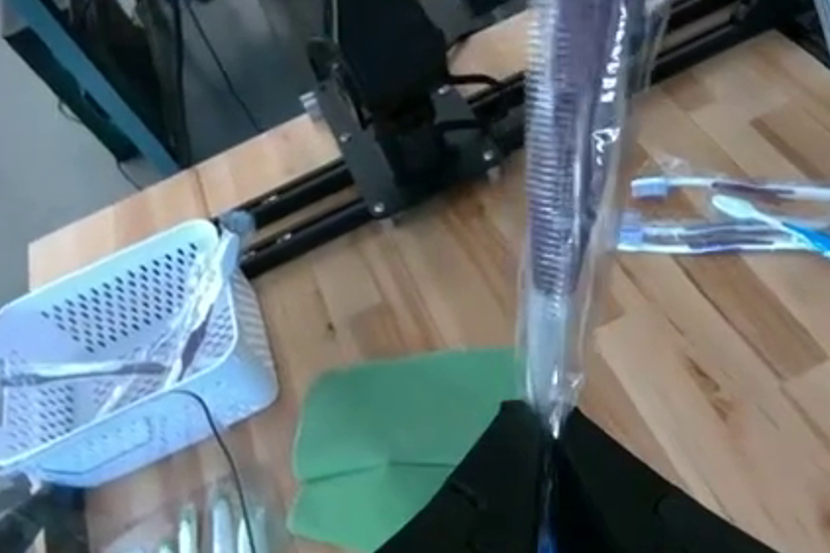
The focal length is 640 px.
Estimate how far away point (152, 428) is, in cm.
44.6
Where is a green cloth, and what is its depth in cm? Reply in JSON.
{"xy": [397, 414], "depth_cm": 46.1}
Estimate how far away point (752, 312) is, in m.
0.458
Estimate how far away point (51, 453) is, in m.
0.427
